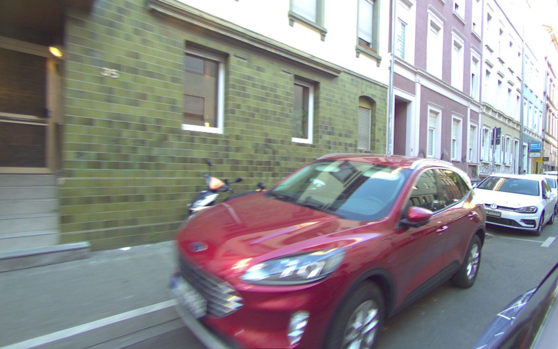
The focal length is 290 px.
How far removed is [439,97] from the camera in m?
12.5

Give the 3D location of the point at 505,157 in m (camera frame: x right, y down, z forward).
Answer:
(15.51, -0.88, 19.44)

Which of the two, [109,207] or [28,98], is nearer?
[109,207]

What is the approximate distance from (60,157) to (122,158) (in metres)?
0.80

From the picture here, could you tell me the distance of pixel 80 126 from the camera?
4.21m

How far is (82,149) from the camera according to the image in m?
4.25

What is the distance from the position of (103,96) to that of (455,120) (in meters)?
15.1

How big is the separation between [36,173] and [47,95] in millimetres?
1303

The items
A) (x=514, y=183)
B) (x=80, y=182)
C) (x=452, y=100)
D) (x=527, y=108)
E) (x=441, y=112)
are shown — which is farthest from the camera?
(x=527, y=108)

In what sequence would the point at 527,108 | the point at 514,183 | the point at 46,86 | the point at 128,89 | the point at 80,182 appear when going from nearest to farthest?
1. the point at 80,182
2. the point at 128,89
3. the point at 46,86
4. the point at 514,183
5. the point at 527,108

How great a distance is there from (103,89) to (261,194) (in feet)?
9.94

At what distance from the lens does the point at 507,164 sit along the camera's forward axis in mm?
20122

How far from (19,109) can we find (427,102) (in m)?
12.5

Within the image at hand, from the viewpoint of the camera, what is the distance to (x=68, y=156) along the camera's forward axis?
13.6 feet

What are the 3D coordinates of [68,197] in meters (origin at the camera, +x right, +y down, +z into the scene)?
(-2.96, 0.37, 4.13)

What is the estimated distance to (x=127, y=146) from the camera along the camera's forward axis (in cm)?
465

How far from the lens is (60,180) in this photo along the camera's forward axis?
4085 mm

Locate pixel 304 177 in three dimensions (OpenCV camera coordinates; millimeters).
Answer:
(379, 74, 3733)

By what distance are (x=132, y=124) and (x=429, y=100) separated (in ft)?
36.8

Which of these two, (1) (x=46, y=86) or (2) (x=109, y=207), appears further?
(1) (x=46, y=86)

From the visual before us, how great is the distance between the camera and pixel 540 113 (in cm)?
2739

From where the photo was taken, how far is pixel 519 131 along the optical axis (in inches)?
874
